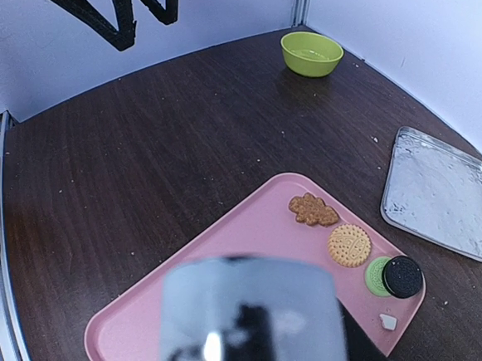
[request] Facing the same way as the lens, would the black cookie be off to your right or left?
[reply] right
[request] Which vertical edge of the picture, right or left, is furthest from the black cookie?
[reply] left
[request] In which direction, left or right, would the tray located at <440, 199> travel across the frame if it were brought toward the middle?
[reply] left
